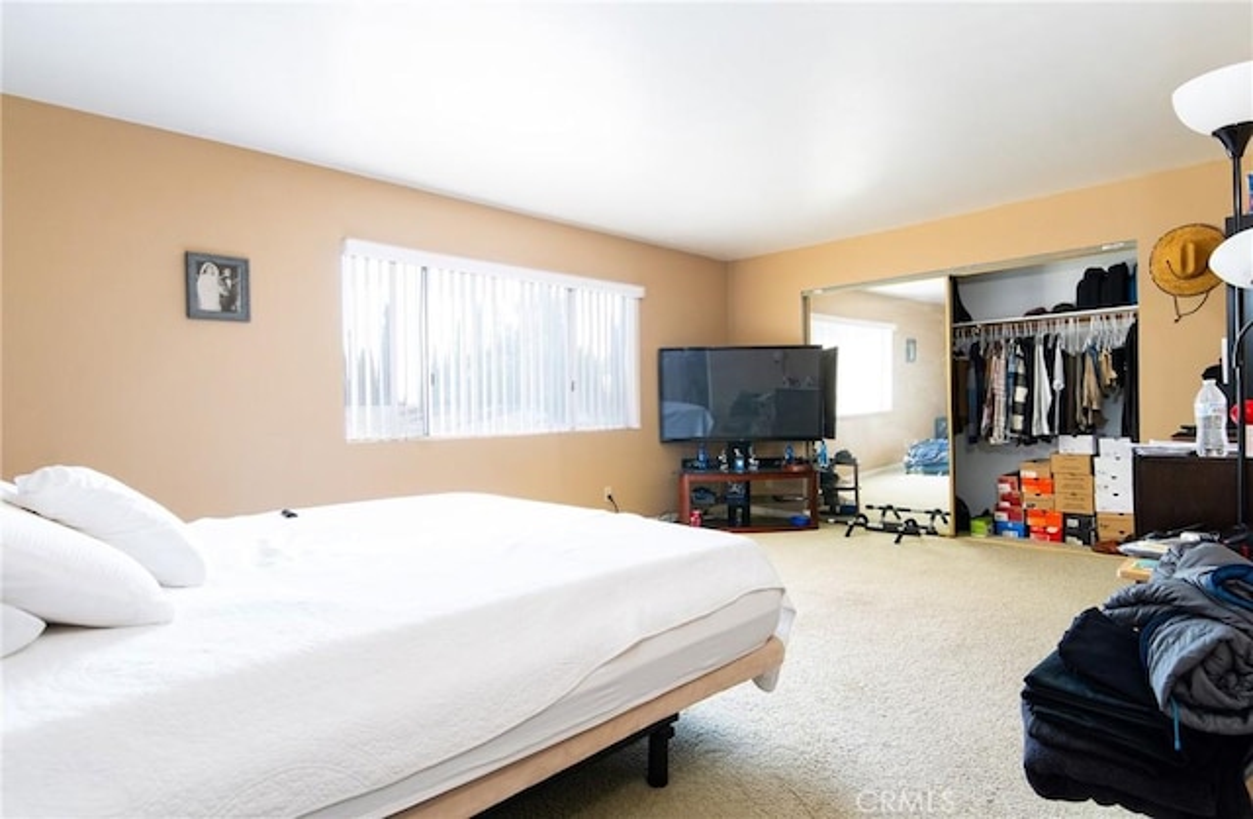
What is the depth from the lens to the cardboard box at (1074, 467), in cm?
469.9
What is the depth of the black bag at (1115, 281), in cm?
450.0
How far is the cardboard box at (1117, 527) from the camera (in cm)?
450.0
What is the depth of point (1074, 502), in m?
4.680
